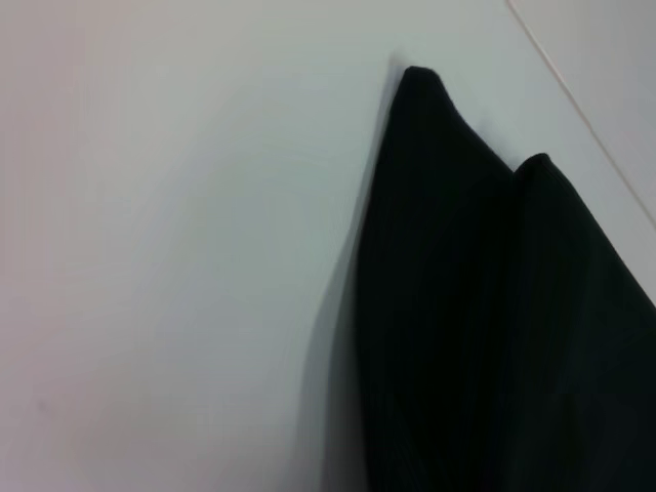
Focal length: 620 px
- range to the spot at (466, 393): 20.6 centimeters
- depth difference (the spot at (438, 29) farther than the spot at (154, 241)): 10.9 centimeters
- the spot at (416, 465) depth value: 18.8 centimeters
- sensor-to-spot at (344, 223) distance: 20.1 centimeters
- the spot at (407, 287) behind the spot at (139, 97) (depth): 5.5 centimeters
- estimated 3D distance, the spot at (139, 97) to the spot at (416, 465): 13.0 centimeters
